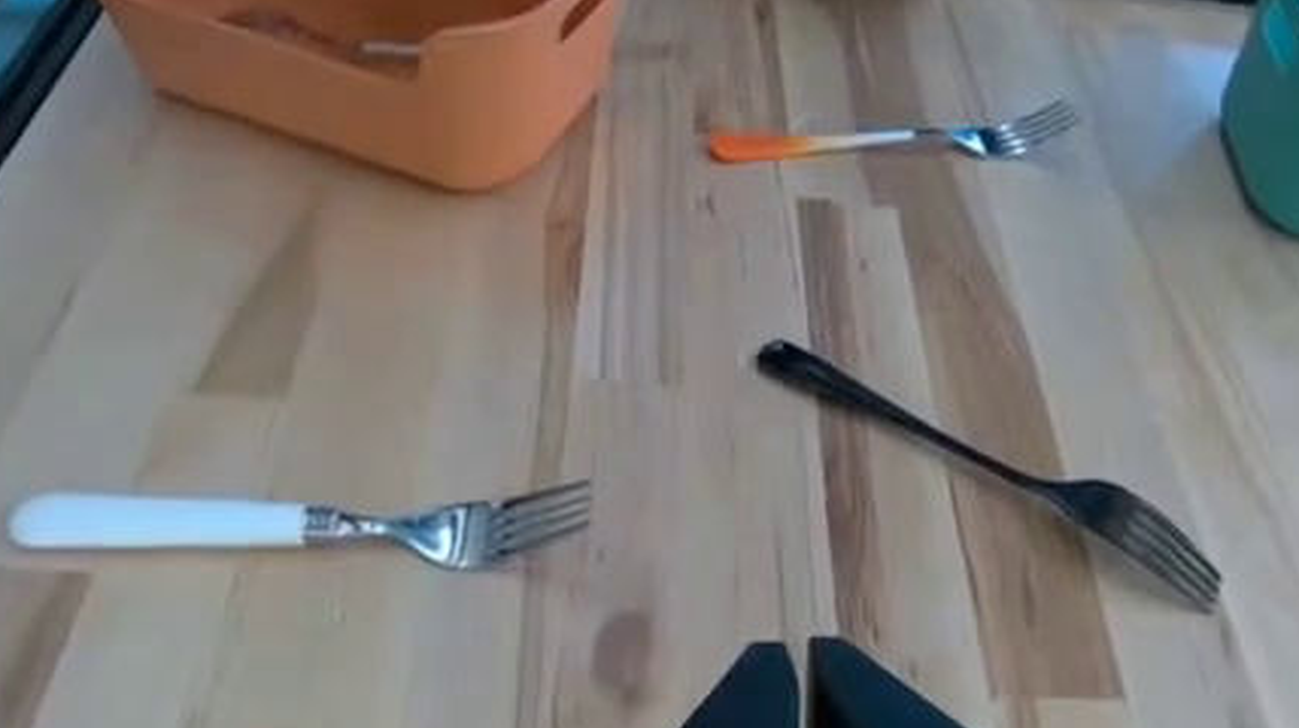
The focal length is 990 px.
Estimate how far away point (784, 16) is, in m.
0.511
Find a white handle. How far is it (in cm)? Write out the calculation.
Location: (62, 523)
Endpoints: (10, 520), (305, 520)
Apparent span = 305 − 10 = 295 px
True span ≈ 8.4 cm
Distance = focal length × true span / apparent span = 990 × 8.4 / 295 = 28.2 cm
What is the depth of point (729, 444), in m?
0.341
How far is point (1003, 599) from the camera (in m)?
0.316
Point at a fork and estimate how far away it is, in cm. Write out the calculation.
Location: (474, 532)
Endpoints: (10, 536), (587, 523)
Apparent span = √((587 − 10)² + (536 − 523)²) = 577 px
True span ≈ 16.8 cm
Distance = focal length × true span / apparent span = 990 × 16.8 / 577 = 28.8 cm
